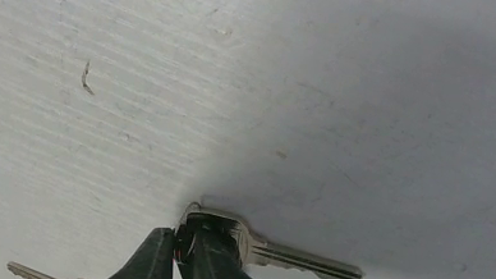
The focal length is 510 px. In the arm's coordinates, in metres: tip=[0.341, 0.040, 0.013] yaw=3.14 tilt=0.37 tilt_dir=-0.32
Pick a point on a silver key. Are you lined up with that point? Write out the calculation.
Silver key: at (256, 252)
Going straight down, the gripper lands at: (186, 231)
Error right in the image ~ 0.022 m
Error up in the image ~ -0.005 m
Image right, in the arm's axes = (cos(yaw), sin(yaw)) = (cos(3.14), sin(3.14)) = (-1.000, 0.002)
Image up, in the arm's axes = (-sin(yaw), cos(yaw)) = (-0.002, -1.000)
Move = error right * image right + error up * image up = 0.022 * (-1.000, 0.002) + (-0.005) * (-0.002, -1.000) = (-0.022, 0.005) m
Target = tip + move = (0.341, 0.040) + (-0.022, 0.005) = (0.319, 0.045) m
Distance to move = sqrt((-0.022)**2 + 0.005**2) = 0.023 m
Lined up (within 0.02 m)? 0.023 >= 0.02, so no
